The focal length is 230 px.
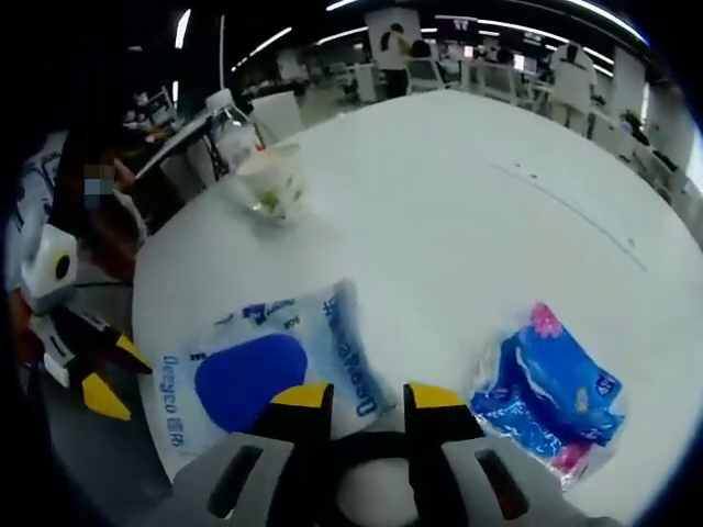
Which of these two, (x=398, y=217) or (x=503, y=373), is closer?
(x=503, y=373)

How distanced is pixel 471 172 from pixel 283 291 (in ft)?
0.93

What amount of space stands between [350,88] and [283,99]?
2.53 meters

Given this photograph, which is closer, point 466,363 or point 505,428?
point 505,428

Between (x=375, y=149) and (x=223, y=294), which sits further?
(x=375, y=149)

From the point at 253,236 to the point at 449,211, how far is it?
23.3 cm

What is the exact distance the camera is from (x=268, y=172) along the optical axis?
0.20m

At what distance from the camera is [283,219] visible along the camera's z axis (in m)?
0.25

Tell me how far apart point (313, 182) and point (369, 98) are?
3690 millimetres

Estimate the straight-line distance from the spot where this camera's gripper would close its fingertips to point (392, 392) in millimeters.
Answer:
30

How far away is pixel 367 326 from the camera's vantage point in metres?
0.17

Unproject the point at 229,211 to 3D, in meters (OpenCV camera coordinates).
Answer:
(-0.212, -0.099, 0.320)

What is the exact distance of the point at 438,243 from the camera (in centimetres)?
21.1

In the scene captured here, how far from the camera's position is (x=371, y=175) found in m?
0.30

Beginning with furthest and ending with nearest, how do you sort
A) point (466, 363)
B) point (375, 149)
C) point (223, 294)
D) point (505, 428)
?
point (375, 149) > point (223, 294) > point (466, 363) > point (505, 428)

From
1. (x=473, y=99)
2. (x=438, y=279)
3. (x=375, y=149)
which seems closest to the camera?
(x=438, y=279)

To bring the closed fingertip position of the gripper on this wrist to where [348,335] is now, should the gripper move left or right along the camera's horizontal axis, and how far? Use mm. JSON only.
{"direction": "left", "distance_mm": 20}

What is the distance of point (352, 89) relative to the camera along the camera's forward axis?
304.2 centimetres

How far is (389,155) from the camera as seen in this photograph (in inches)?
13.09

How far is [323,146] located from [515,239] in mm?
372

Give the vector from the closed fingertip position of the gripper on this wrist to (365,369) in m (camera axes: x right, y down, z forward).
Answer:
(-0.009, 0.001, 0.001)

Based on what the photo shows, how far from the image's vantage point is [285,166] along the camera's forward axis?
7.95 inches

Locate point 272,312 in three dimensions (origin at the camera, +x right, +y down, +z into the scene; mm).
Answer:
(-75, 33, 185)

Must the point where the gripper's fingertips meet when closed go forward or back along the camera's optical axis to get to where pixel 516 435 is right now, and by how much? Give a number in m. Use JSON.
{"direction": "back", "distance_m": 0.028}

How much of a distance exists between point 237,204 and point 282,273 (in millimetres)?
195

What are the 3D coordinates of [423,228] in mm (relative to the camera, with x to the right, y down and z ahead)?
(62, -45, 225)

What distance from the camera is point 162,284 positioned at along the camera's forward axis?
0.25m
